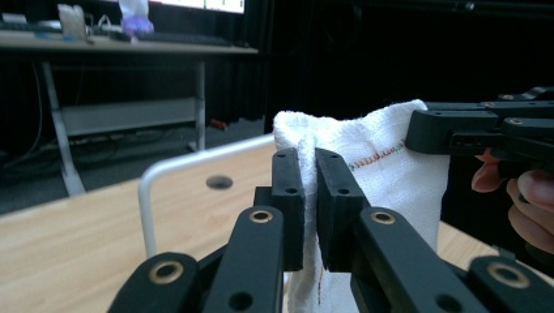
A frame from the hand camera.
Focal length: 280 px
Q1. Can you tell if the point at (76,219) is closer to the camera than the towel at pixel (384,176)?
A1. No.

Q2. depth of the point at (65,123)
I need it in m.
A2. 1.421 meters.

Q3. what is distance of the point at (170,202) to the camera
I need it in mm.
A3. 453 millimeters.

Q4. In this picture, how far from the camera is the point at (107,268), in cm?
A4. 33.5 centimeters.

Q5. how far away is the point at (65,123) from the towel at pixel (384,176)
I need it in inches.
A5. 67.0 inches.

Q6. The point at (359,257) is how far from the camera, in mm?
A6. 72 millimeters.

